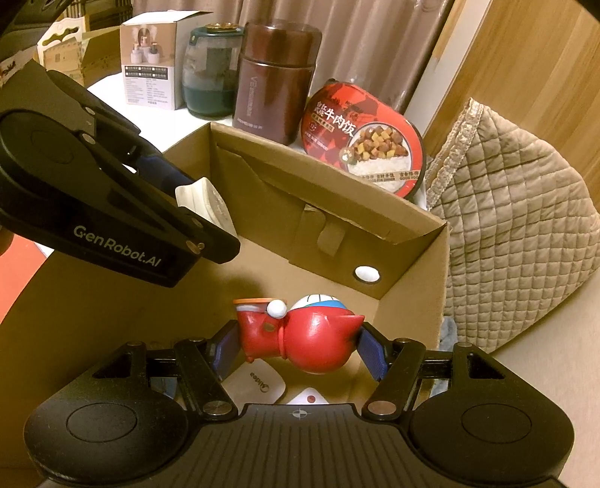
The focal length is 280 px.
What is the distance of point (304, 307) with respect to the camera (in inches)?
5.12

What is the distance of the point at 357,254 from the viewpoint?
0.250 m

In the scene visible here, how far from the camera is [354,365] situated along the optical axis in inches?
9.62

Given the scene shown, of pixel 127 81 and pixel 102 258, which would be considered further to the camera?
pixel 127 81

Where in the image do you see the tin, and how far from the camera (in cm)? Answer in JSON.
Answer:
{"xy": [204, 204], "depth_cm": 15.3}

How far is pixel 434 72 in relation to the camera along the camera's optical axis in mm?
558

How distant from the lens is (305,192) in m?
0.219

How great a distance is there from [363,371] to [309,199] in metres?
0.155

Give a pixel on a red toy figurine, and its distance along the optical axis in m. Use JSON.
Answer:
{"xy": [303, 333], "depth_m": 0.121}

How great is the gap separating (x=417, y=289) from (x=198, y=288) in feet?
0.642

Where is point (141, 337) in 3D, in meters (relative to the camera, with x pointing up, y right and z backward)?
(-0.069, -0.142, -0.217)

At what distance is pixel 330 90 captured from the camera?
0.350 metres

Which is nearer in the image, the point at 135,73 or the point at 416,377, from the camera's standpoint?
the point at 416,377

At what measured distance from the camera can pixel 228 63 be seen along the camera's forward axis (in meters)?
0.355

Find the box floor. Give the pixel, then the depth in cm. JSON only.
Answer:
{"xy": [281, 279], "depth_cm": 28.3}

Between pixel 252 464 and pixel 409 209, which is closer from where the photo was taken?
pixel 252 464

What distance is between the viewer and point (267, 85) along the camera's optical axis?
327 millimetres

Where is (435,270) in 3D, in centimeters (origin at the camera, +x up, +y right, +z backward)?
(-0.8, 9.4, -17.9)

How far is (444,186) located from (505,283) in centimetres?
24.2

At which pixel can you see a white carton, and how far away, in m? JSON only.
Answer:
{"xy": [149, 67], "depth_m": 0.357}

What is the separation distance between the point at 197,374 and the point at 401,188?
0.321 meters
